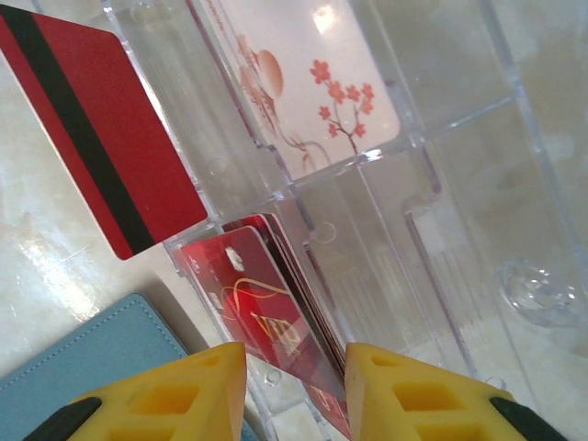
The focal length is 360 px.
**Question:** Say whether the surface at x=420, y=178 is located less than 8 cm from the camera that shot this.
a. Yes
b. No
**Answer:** b

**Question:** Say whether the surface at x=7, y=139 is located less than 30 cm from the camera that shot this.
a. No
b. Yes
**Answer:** b

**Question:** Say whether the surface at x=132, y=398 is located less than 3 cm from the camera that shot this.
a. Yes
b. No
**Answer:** b

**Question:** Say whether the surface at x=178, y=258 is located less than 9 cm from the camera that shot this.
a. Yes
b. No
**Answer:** b

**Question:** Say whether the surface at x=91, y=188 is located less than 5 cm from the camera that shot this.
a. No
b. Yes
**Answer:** a

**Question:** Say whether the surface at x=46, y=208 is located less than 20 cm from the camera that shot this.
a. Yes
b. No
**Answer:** a

